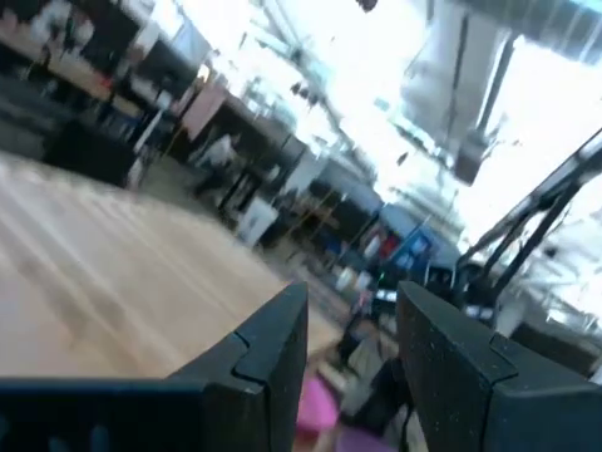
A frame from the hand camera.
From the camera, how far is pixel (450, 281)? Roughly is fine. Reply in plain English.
The distance from the camera to pixel (450, 281) is 61 cm.
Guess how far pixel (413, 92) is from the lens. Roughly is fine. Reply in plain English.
Pixel (413, 92) sits 426 cm from the camera.
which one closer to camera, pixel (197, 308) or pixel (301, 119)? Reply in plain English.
Of pixel (197, 308) and pixel (301, 119), the one in front from the camera's view is pixel (197, 308).
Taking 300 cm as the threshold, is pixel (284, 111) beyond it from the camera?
Yes
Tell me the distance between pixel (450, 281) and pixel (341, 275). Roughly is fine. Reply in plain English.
The vector from pixel (450, 281) to pixel (341, 275) has a length of 148 cm.
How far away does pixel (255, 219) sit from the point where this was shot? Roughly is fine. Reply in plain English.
From the lens, pixel (255, 219) is about 522 cm away.
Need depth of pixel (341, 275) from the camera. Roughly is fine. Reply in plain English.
The camera depth at pixel (341, 275) is 208 cm.
